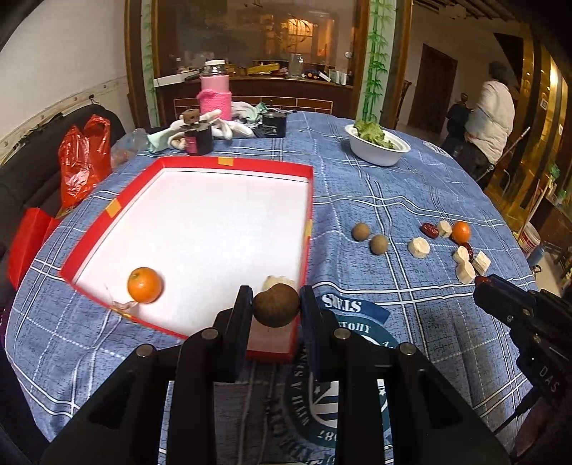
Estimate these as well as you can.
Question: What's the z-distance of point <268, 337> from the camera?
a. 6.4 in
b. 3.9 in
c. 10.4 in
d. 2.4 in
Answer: a

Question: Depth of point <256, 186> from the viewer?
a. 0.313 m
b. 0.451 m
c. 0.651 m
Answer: a

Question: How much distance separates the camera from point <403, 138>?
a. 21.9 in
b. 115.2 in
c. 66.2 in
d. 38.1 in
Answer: a

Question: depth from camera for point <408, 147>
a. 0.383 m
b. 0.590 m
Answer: a

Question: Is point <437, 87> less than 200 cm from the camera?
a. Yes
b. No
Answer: b

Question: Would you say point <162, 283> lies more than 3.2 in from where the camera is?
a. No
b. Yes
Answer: b

